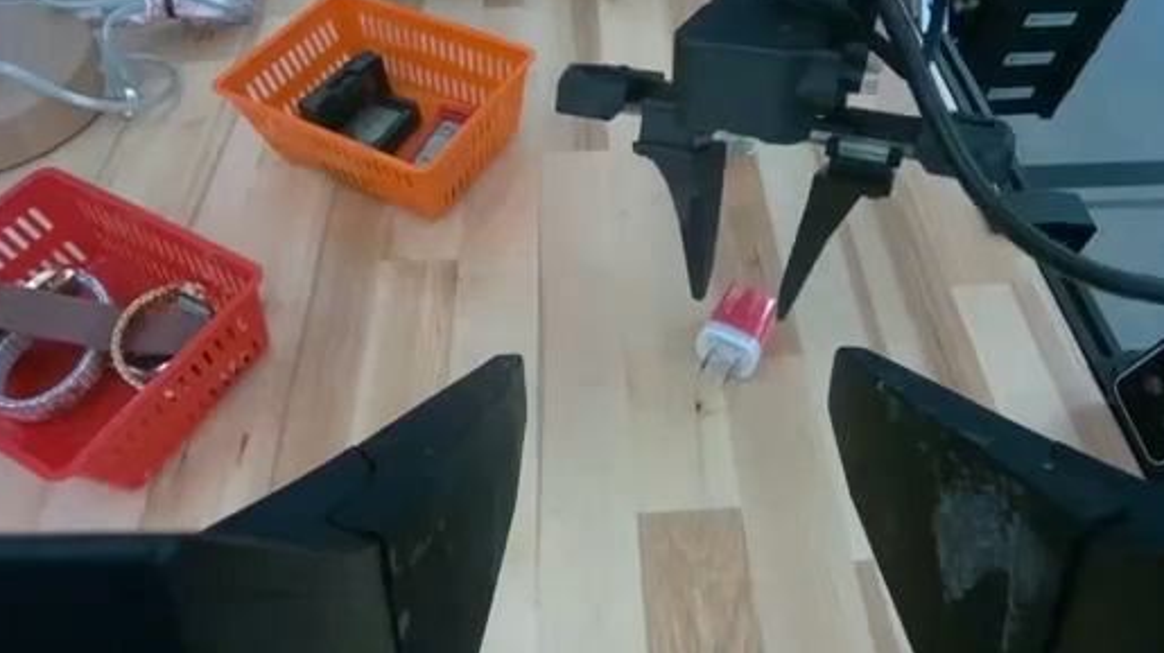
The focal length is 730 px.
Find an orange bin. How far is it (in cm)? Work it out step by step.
Pixel: (457, 66)
Edge pixels: (263, 45), (506, 144)
Size in pixels = sqrt((506 - 263)**2 + (144 - 45)**2) = 262 px
True size ~ 15.6 cm
Distance = focal length * true size / size in pixels = 730 * 15.6 / 262 = 43.5 cm
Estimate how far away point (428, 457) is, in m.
0.070
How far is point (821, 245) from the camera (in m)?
0.306
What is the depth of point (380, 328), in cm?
38.0
